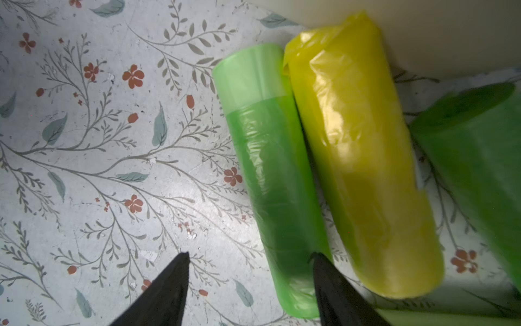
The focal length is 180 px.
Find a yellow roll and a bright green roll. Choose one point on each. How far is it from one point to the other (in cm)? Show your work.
Yellow roll: at (335, 63), depth ~ 8.2 cm
Bright green roll: at (254, 90), depth ~ 9.3 cm
Offset in the image plane ~ 3.7 cm
Depth offset = 9.3 - 8.2 = 1.1 cm
Total distance = sqrt(offset in the image plane**2 + depth offset**2) = sqrt(3.7**2 + 1.1**2) = 3.9 cm
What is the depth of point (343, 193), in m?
0.097
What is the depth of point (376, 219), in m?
0.093
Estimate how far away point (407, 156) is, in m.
0.090
